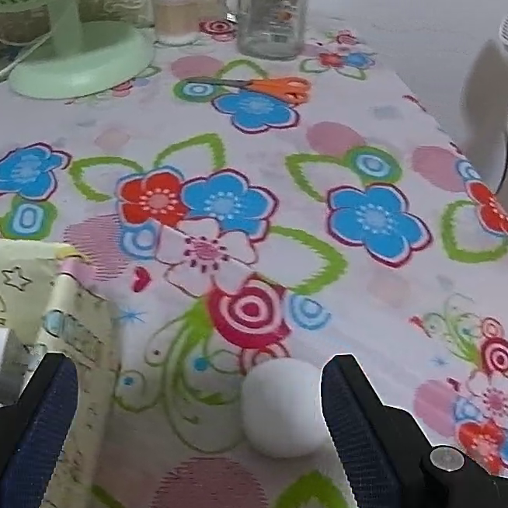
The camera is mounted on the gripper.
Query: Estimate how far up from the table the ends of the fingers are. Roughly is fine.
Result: 0.12 metres
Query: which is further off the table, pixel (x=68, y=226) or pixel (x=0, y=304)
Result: Pixel (x=0, y=304)
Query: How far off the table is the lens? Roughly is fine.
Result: 0.24 metres
